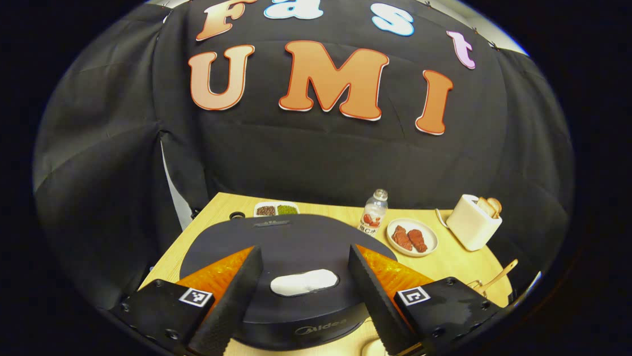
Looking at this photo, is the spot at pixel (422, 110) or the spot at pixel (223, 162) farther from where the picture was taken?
The spot at pixel (223, 162)
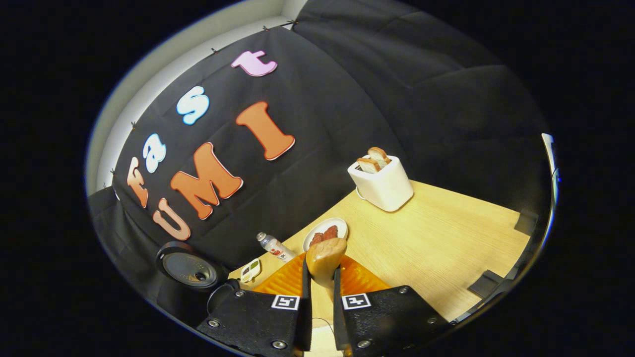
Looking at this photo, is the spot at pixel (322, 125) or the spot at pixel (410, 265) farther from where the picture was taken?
The spot at pixel (322, 125)
